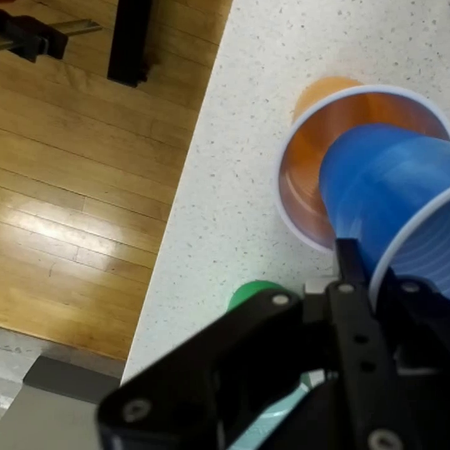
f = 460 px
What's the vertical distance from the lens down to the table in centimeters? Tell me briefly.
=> The camera is at 33.3 centimetres.
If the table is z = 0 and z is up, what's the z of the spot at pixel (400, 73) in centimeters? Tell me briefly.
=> It's 0.0 centimetres up.
